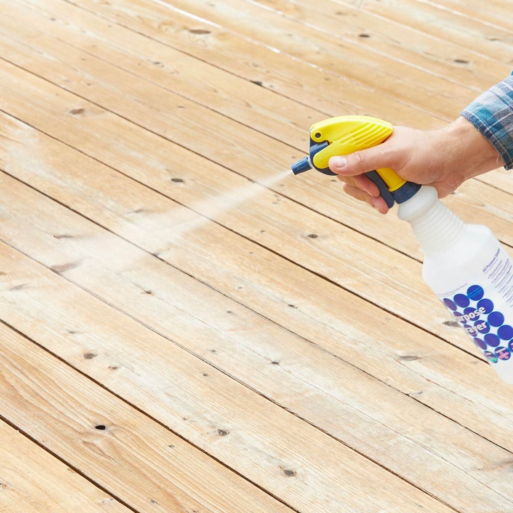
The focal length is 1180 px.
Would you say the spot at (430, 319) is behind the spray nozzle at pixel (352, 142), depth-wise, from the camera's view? yes
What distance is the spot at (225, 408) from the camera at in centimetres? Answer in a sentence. I'd say 140 centimetres.
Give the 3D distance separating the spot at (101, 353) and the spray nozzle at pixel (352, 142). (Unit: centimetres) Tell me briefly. approx 45 centimetres
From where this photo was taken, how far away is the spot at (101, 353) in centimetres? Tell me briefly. Roughly 145 centimetres.
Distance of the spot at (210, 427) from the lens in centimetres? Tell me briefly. Estimated at 137 centimetres.
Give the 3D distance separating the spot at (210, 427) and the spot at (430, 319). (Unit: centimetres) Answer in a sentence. I get 37 centimetres.
